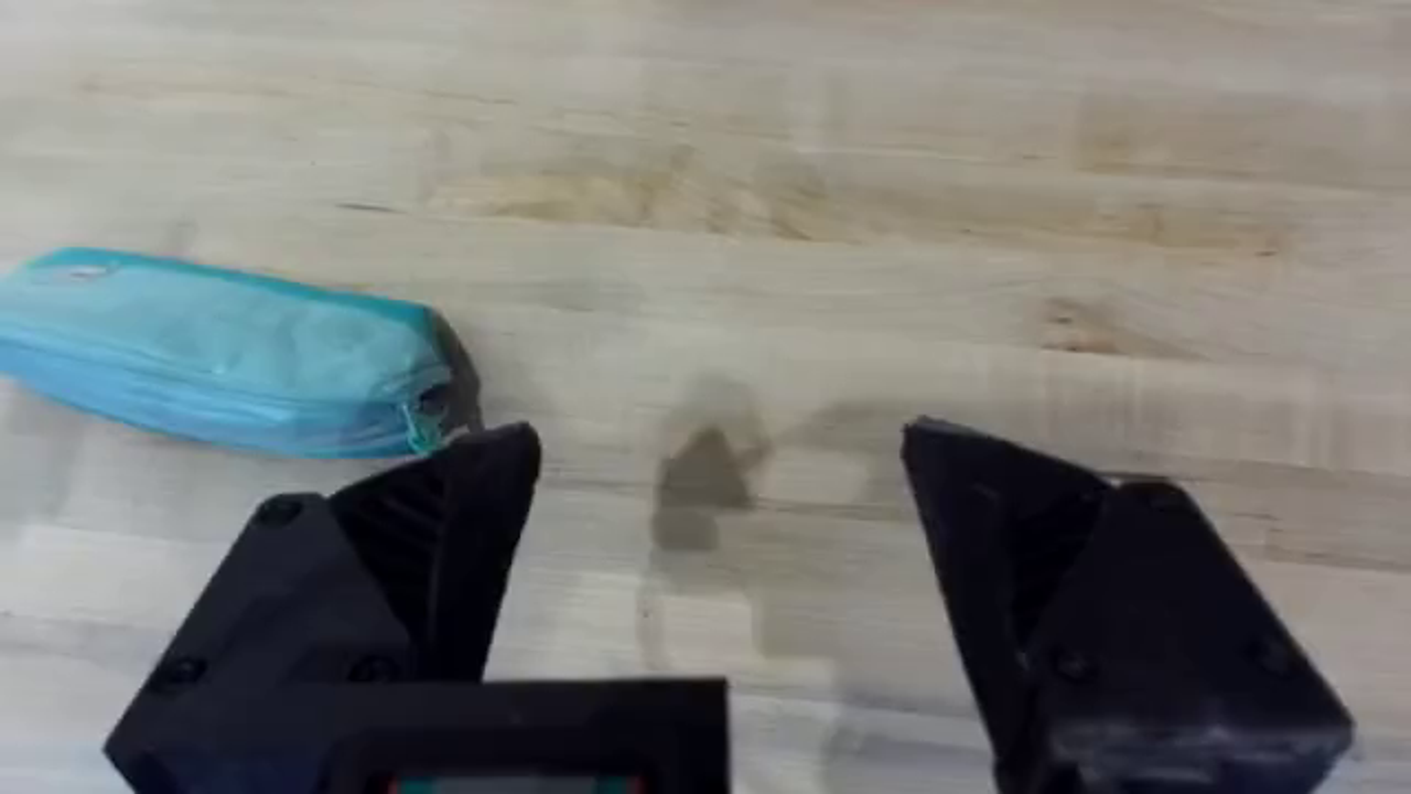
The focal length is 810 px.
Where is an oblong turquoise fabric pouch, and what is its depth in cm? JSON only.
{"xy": [223, 356], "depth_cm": 36.3}
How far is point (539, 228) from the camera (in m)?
0.42
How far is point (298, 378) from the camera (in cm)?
35.9
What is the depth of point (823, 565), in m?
0.39
